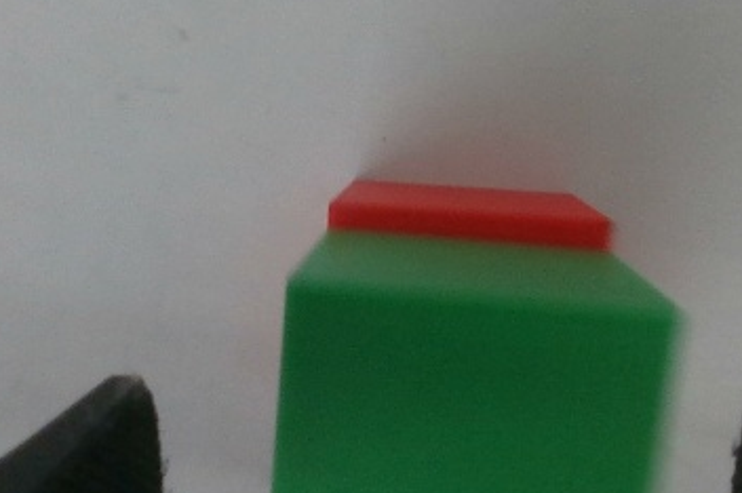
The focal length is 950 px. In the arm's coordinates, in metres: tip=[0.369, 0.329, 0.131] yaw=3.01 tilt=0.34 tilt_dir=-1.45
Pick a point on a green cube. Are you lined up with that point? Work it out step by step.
Green cube: at (469, 418)
Where the gripper would land: (454, 393)
Error right in the picture ≈ 0.002 m
Error up in the picture ≈ -0.005 m
Picture right, in the arm's axes = (cos(yaw), sin(yaw)) = (cos(3.01), sin(3.01)) = (-0.991, 0.131)
Picture up, in the arm's axes = (-sin(yaw), cos(yaw)) = (-0.131, -0.991)
Move = error right * picture right + error up * picture up = 0.002 * (-0.991, 0.131) + (-0.005) * (-0.131, -0.991) = (-0.001, 0.005) m
New position = tip + move = (0.369, 0.329) + (-0.001, 0.005) = (0.368, 0.334) m
Length of the move = sqrt((-0.001)^2 + 0.005^2) = 0.005 m
Lined up (within 0.02 m)? 0.005 < 0.02, so yes
